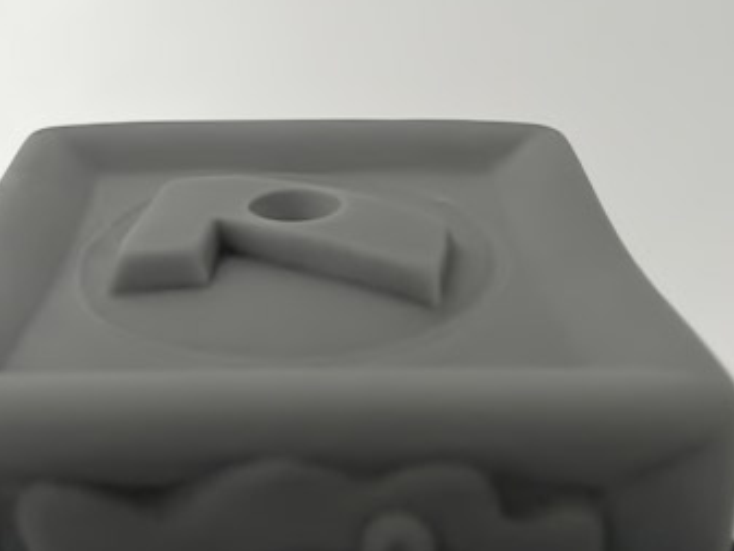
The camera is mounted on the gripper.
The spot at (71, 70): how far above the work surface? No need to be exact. 0 millimeters
